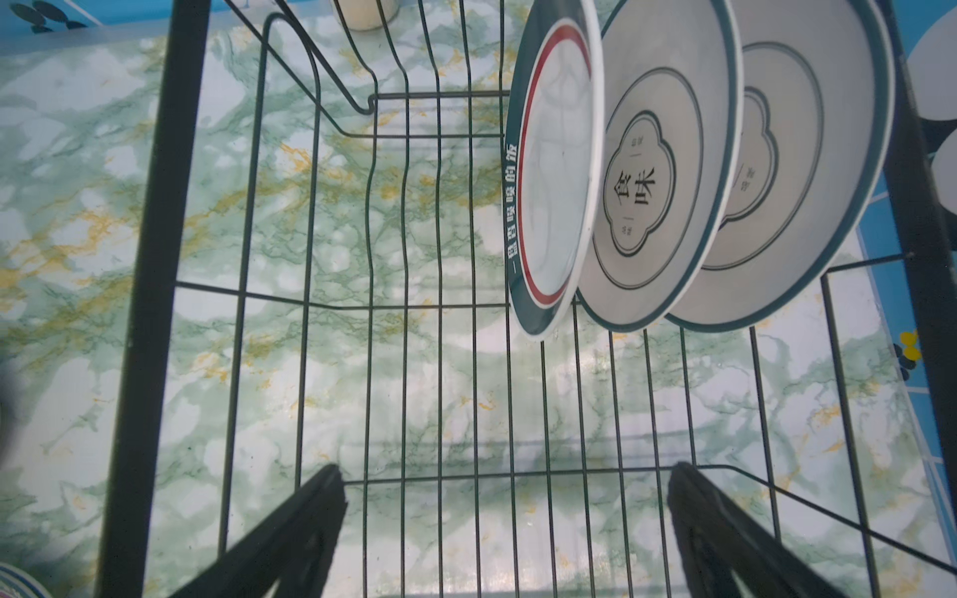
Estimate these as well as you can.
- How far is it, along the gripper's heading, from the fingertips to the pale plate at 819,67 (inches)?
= 4.1
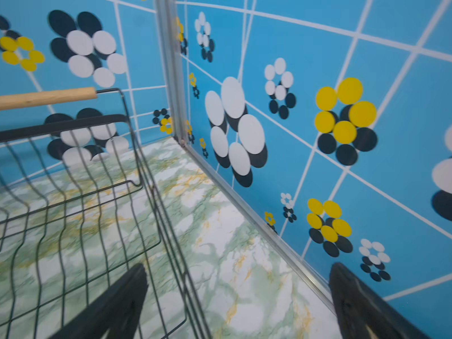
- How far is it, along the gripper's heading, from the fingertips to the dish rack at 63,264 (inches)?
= 5.3
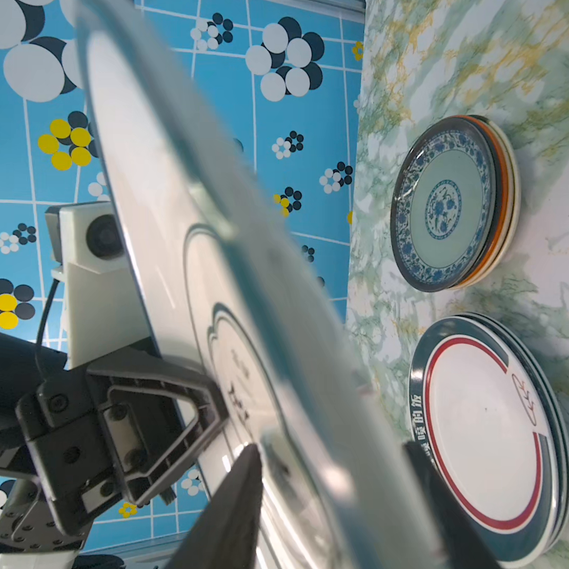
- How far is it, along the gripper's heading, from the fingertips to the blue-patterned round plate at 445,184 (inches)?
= 10.1
